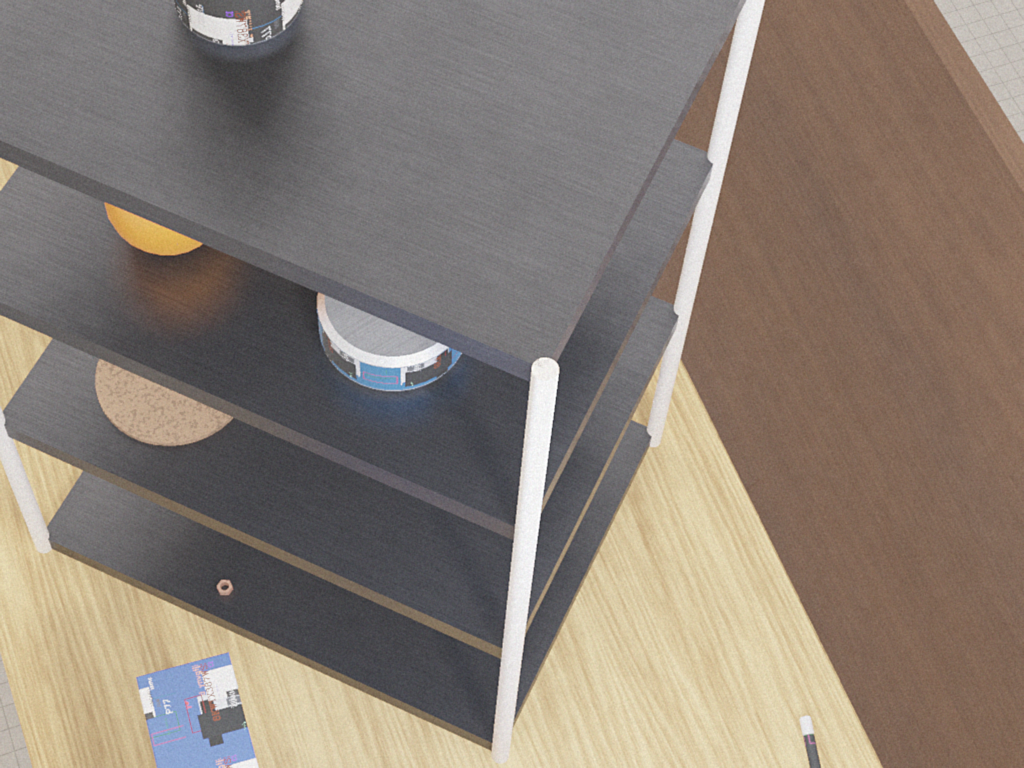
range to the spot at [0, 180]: 1.60 m
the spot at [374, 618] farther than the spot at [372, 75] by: 0.42 m
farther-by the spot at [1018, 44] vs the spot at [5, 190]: 1.78 m
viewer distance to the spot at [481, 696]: 1.38 m
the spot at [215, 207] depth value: 0.94 m
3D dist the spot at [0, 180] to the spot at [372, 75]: 0.71 m
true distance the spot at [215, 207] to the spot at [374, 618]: 0.53 m
